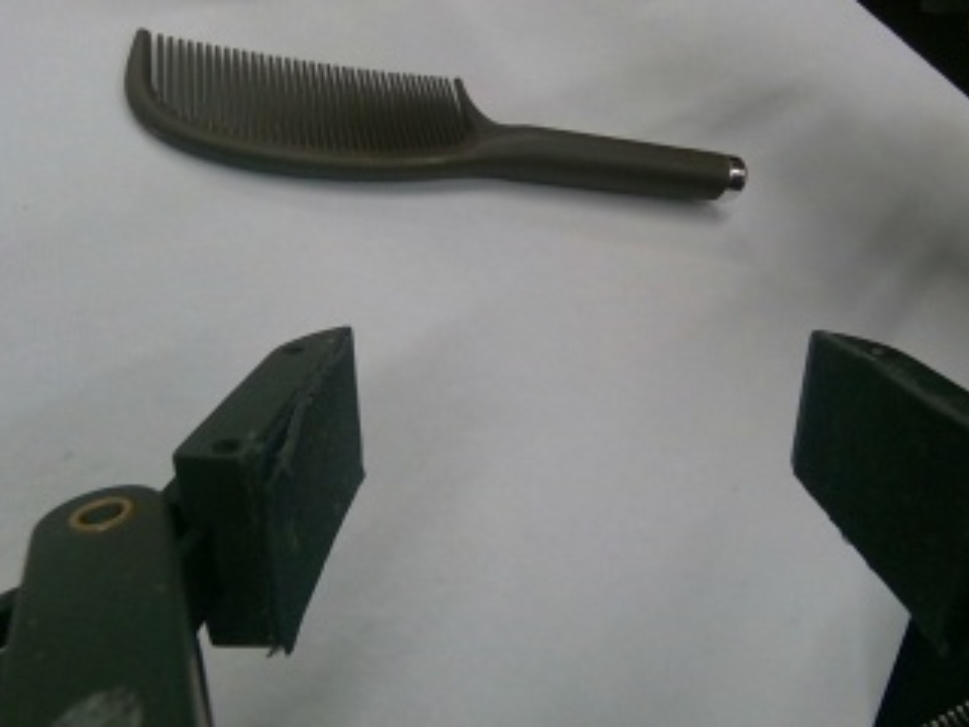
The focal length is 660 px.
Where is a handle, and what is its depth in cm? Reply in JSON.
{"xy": [522, 152], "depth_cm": 22.7}
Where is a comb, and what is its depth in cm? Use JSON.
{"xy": [277, 113], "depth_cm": 20.3}
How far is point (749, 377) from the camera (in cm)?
23.6
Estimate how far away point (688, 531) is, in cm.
19.1
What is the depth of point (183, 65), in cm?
19.8
